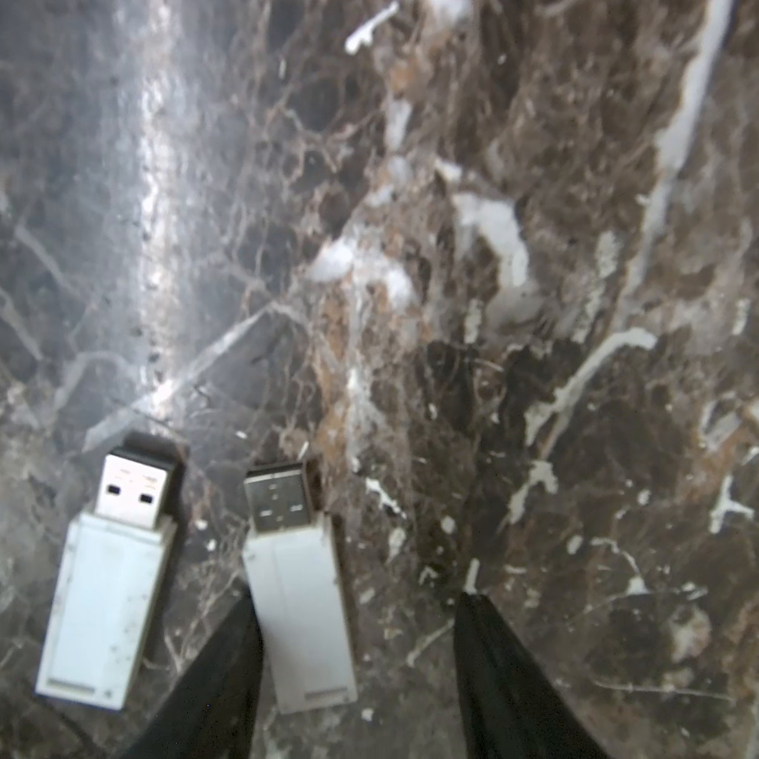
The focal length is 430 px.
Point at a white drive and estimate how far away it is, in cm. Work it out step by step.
Pixel: (296, 578)
Edge pixels: (250, 592), (341, 579)
Span in the image = √((341 − 250)² + (592 − 579)²) = 92 px
Physical span ≈ 1.9 cm
Depth = focal length × physical span ÷ span in the image = 430 × 1.9 ÷ 92 = 8.9 cm
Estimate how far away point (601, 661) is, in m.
0.11
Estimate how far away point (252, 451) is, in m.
0.09
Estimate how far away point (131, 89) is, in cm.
6.9
